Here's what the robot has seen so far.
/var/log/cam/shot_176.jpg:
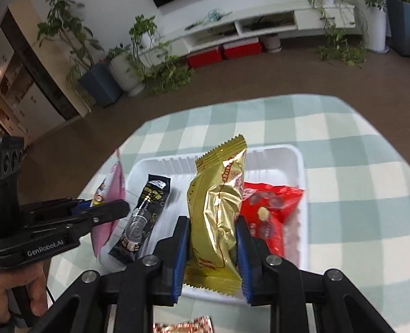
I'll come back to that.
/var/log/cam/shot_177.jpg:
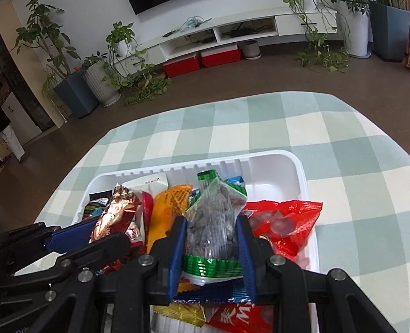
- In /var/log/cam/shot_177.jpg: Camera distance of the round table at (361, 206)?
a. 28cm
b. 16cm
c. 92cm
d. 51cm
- b.
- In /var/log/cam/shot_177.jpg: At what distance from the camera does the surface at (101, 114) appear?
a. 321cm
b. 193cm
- b.
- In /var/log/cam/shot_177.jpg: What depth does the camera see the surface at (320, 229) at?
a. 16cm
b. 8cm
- a.
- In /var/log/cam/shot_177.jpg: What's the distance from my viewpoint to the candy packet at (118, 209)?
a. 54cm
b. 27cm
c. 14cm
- c.
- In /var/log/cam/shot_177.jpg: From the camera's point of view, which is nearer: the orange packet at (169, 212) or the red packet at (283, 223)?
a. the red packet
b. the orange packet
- a.
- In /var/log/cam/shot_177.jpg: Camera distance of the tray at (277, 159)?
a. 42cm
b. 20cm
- b.
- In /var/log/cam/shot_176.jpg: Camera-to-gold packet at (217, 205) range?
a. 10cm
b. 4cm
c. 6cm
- a.
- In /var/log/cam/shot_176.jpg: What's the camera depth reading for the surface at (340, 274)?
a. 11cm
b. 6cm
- b.
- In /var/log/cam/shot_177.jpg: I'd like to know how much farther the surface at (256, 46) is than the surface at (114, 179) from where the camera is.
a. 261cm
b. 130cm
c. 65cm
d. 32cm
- b.
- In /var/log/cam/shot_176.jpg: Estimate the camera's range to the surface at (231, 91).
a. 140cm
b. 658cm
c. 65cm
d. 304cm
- a.
